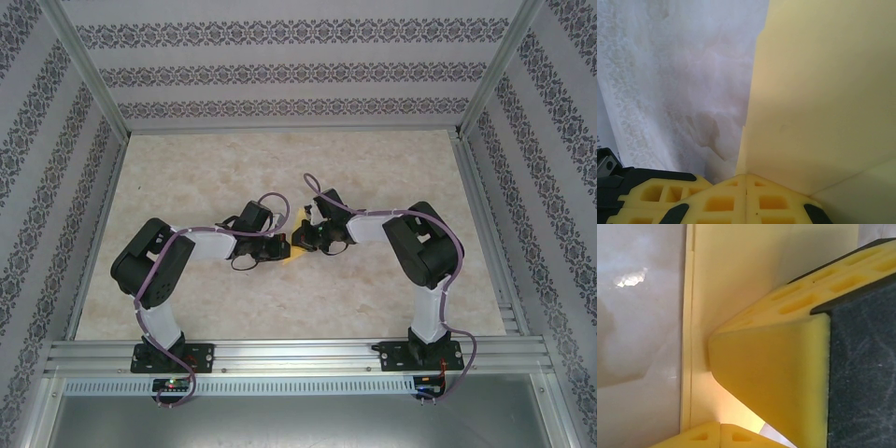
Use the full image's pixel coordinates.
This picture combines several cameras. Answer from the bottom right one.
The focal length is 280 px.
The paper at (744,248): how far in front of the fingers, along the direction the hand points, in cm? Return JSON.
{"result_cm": 2.7}
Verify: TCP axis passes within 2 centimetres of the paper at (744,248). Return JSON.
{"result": false}
